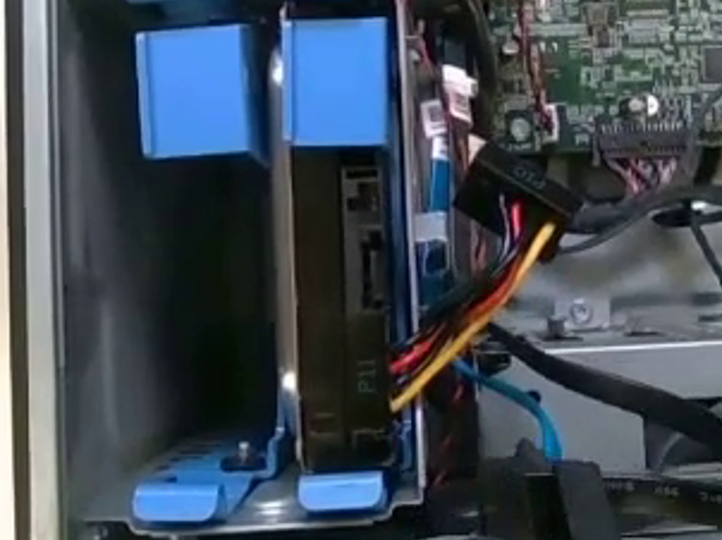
How far away does pixel x=362, y=299 sit from the point where this was shot?
Answer:
It's 0.196 metres away.
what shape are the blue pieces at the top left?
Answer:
roughly square
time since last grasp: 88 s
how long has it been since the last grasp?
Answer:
88 seconds
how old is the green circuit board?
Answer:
i can't tell its age from a photo.
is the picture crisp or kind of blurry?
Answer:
a bit soft and blurry
